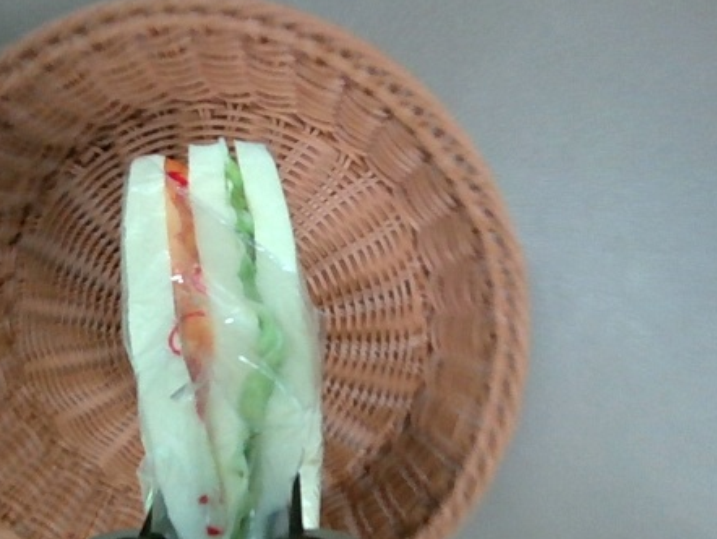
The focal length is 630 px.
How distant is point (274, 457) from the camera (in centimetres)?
13.4

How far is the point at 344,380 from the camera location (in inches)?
12.49

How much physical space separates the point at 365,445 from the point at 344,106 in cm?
16.9

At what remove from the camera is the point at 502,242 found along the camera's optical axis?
0.878 feet

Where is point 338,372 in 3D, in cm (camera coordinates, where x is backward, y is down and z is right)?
(-31.8, 5.2, -1.1)

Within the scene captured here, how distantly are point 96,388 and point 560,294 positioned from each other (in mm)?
242

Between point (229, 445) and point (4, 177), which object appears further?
point (4, 177)

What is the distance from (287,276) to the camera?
0.475 ft

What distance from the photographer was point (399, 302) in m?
0.312

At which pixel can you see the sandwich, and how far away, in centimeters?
(218, 366), 13.3 centimeters

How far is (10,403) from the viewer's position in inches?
12.27

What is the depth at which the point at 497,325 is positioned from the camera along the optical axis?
27.2 cm

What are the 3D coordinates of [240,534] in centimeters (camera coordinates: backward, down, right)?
(-12.8, 5.6, -2.5)

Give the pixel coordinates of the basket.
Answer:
(432, 267)

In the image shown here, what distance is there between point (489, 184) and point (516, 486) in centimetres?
17.4

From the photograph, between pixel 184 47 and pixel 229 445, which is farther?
pixel 184 47

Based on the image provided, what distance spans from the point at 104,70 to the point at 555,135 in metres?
0.209

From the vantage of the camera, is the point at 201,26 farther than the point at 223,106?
No

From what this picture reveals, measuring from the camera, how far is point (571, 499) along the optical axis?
34.3 centimetres
